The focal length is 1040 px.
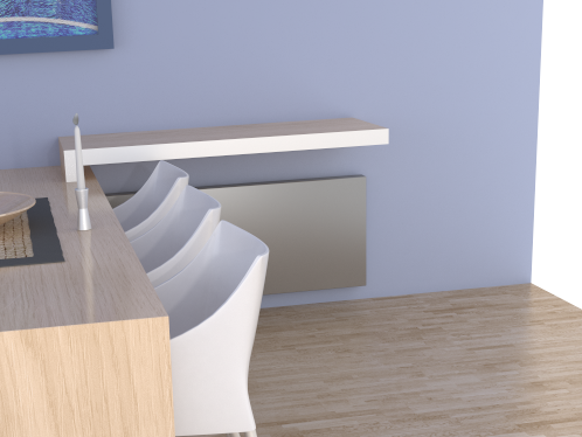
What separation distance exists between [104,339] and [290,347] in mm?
2075

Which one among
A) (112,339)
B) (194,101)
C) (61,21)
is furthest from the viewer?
(194,101)

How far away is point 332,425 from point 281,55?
5.91 feet

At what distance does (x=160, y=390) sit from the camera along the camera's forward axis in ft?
7.29

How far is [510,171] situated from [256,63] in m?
1.30

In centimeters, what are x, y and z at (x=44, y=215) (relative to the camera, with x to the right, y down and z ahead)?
(-79, -1, 329)

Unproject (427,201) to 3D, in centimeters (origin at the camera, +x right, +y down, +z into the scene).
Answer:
(62, -7, 485)

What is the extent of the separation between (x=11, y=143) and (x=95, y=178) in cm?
53

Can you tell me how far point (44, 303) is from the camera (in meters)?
2.31

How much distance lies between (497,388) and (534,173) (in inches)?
60.5

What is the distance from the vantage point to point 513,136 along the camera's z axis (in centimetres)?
489

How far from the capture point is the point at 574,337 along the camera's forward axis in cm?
426

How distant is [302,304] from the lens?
15.7ft

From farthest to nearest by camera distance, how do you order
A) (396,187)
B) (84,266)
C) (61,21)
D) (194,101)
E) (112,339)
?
(396,187), (194,101), (61,21), (84,266), (112,339)

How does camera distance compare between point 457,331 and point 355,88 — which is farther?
point 355,88

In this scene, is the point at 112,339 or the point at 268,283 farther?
the point at 268,283

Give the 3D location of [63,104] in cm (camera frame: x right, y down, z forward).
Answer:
(-96, -48, 434)

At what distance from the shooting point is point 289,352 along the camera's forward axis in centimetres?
413

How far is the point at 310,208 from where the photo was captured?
462 cm

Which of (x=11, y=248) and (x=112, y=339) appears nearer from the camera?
(x=112, y=339)

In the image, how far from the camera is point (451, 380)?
3.80 m

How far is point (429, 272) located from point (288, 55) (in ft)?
4.00

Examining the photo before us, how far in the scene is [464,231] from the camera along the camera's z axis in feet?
16.2
